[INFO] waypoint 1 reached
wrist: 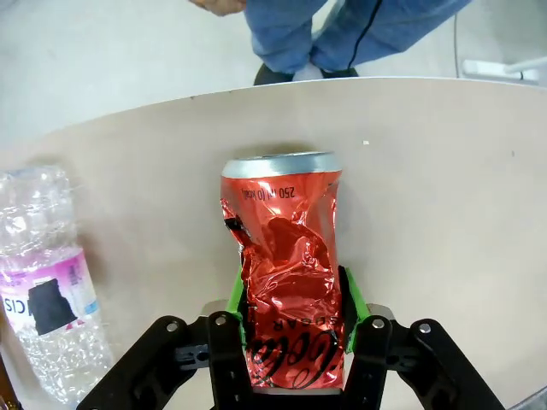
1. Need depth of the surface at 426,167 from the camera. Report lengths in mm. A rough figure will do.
The surface at 426,167 is at a depth of 154 millimetres.
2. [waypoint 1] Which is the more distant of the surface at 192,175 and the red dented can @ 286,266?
Between the red dented can @ 286,266 and the surface at 192,175, the one that lies farther from the camera is the surface at 192,175.
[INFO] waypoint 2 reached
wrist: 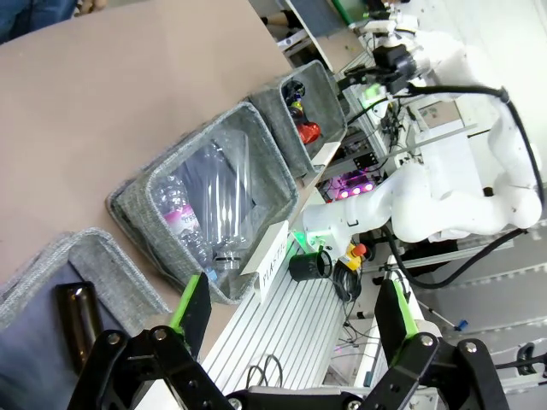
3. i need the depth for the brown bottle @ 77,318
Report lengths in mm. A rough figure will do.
The brown bottle @ 77,318 sits 297 millimetres from the camera.
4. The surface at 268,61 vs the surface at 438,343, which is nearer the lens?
Between the surface at 268,61 and the surface at 438,343, the one that comes first in depth is the surface at 438,343.
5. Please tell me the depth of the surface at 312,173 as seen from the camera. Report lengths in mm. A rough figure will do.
In camera coordinates, the surface at 312,173 has a depth of 700 millimetres.
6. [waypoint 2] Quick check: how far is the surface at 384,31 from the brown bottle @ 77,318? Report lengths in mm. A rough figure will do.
The direct distance between the surface at 384,31 and the brown bottle @ 77,318 works out to 763 millimetres.
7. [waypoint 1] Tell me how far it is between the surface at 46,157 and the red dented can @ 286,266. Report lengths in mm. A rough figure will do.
The distance from the surface at 46,157 to the red dented can @ 286,266 is 150 millimetres.
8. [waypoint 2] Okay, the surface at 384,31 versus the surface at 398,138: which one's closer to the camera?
Of the surface at 384,31 and the surface at 398,138, the shallower in depth is the surface at 384,31.
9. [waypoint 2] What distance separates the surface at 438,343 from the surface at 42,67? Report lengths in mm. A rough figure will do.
The vector from the surface at 438,343 to the surface at 42,67 has a length of 544 millimetres.
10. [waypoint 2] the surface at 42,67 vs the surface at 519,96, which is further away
Between the surface at 42,67 and the surface at 519,96, the one lying at greater depth is the surface at 519,96.
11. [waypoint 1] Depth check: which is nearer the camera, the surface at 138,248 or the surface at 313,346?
For the surface at 138,248 versus the surface at 313,346, closer to the camera is the surface at 313,346.
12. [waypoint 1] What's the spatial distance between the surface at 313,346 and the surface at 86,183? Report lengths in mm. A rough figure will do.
Measured in 3D, the distance from the surface at 313,346 to the surface at 86,183 is 143 millimetres.
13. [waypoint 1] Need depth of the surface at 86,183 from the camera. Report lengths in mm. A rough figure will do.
The distance between the lens and the surface at 86,183 is 150 millimetres.
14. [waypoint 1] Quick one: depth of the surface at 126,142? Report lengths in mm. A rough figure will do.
The z-distance from the camera to the surface at 126,142 is 148 millimetres.
